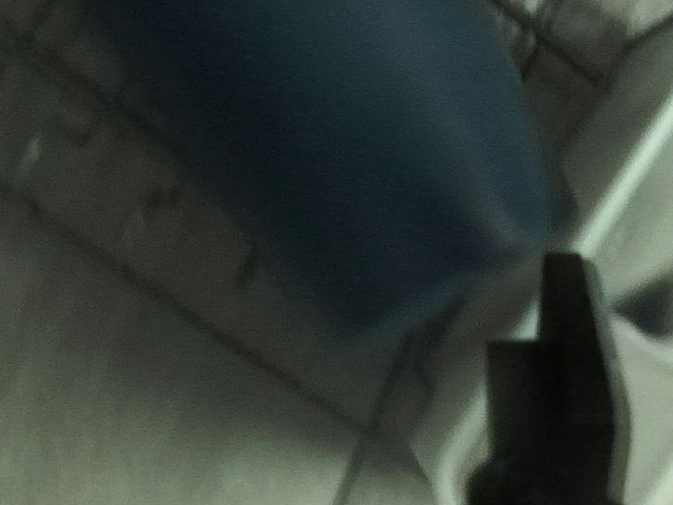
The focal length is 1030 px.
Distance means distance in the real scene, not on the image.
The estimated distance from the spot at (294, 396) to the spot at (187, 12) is 5.1 in.
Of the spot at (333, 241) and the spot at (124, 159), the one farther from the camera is the spot at (124, 159).
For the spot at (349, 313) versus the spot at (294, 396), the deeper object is the spot at (294, 396).
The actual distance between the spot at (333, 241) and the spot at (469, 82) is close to 1.7 in.
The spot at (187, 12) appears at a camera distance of 8.1 in.
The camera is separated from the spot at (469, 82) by 8.3 in.
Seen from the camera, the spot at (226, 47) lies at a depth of 8.0 in.
